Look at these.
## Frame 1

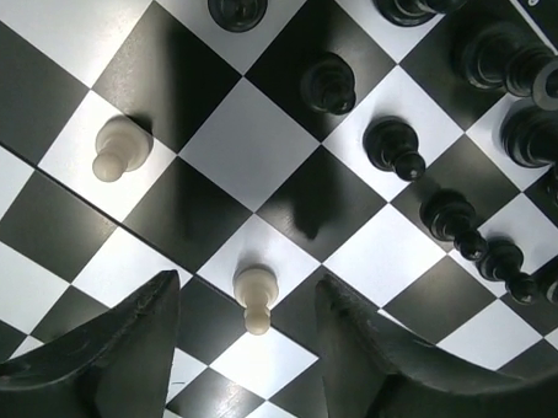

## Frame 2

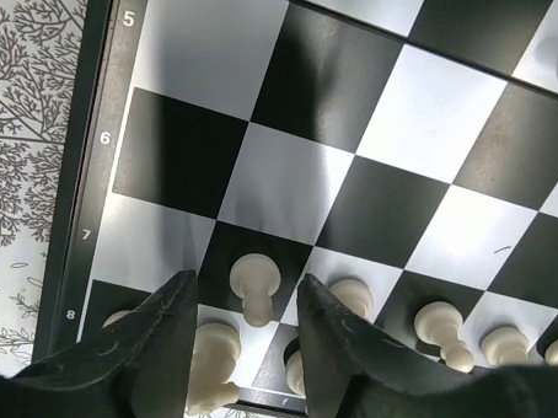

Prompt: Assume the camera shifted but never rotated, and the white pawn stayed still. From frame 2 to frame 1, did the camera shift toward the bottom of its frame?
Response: yes

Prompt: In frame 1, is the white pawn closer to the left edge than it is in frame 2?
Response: yes

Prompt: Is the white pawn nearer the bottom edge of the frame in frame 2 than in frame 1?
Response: yes

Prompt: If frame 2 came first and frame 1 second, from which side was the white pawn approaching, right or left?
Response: right

